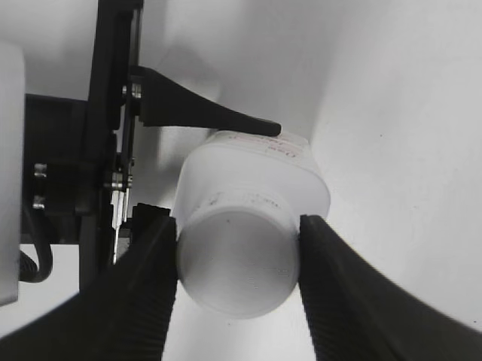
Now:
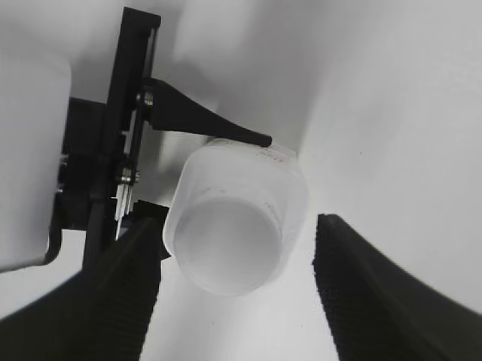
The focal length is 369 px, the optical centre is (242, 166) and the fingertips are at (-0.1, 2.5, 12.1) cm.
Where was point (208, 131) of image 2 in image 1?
[208, 124]
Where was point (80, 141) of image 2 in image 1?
[59, 147]
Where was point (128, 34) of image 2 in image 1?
[107, 15]
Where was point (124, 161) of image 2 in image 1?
[115, 164]
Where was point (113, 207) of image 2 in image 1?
[110, 214]
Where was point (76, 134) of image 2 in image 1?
[54, 140]
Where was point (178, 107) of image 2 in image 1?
[170, 100]
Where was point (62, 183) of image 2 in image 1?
[43, 197]
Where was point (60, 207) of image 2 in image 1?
[47, 222]
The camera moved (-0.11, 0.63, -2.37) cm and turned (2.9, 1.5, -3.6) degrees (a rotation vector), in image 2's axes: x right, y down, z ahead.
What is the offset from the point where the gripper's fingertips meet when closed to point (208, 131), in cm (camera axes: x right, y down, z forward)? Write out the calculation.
In image 1: (208, 124)
Lens distortion: small
Corrected for the turn = (208, 124) rotated by (-2.9, -1.5, 3.6) degrees = (201, 140)
Shift in y = 140 - 131 = 9 px, too small to triangulate
Estimated depth ≈ 18.6 cm
Right of the camera = (x - centre x) · depth / focal length = (208 - 242) · 18.6 / 369 = -1.7 cm
Down from the camera = (y - centre y) · depth / focal length = (131 - 166) · 18.6 / 369 = -1.8 cm
Offset = (right, down, depth) - fingertips = (-1.7, -1.8, 18.6) - (-0.1, 2.5, 12.1) = (-1.6, -4.3, 6.5) cm
Would the fingertips close on that exact spot? no
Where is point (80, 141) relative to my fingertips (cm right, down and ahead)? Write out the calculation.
In image 1: (59, 147)
Lens distortion: small
Corrected for the turn = (59, 147) rotated by (-2.9, -1.5, 3.6) degrees = (48, 154)
Shift in x = 48 - 80 = -32 px
Pixels from centre = 48 - 242 = -194 px
Depth = (focal length · move right - pixels from centre · move ahead) / shift = (369 · (-0.11) - (-194) · (-2.37)) / (-32) = (-40.59 - 459.78) / (-32) = -500.37 / (-32) = 15.6 cm
Right of the camera = (x - centre x) · depth / focal length = (80 - 242) · 15.6 / 369 = -6.8 cm
Down from the camera = (y - centre y) · depth / focal length = (141 - 166) · 15.6 / 369 = -1.1 cm
Offset = (right, down, depth) - fingertips = (-6.8, -1.1, 15.6) - (-0.1, 2.5, 12.1) = (-6.7, -3.6, 3.5) cm
Would the fingertips close on that exact spot? no
